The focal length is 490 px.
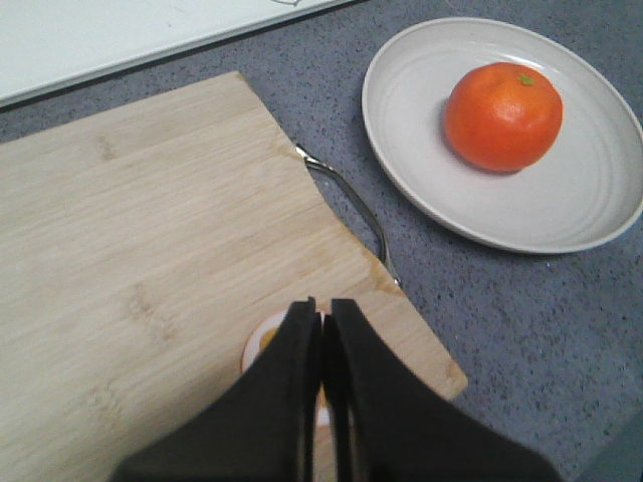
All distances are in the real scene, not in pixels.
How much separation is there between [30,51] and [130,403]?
236 millimetres

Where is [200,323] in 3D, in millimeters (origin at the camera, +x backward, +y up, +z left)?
(-239, -51, 59)

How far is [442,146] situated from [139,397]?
9.60 inches

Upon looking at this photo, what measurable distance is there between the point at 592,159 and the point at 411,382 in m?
0.337

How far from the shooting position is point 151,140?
28.6cm

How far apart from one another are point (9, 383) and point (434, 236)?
23.2cm

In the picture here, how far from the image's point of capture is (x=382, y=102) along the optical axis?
34.2 cm

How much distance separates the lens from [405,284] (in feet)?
0.936

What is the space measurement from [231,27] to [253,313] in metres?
0.208

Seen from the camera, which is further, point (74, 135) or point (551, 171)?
point (551, 171)

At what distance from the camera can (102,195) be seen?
10.40 inches

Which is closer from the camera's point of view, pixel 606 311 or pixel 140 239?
pixel 140 239

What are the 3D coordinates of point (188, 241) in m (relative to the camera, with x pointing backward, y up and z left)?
(-0.259, -0.012, 0.070)

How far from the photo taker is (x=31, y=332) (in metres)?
0.224

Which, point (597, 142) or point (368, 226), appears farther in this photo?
point (597, 142)

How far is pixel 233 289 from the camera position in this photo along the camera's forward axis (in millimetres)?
250

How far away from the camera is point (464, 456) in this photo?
60 mm

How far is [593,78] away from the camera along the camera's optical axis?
37.1 centimetres

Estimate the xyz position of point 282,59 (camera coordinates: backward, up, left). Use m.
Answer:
(-0.360, 0.116, 0.029)

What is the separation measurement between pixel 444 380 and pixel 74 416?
0.169 m

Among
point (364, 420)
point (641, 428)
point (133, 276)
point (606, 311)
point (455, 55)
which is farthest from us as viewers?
point (455, 55)

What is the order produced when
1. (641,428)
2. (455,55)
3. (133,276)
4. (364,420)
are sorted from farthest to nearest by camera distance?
1. (455,55)
2. (641,428)
3. (133,276)
4. (364,420)

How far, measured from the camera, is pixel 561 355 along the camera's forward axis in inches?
11.00
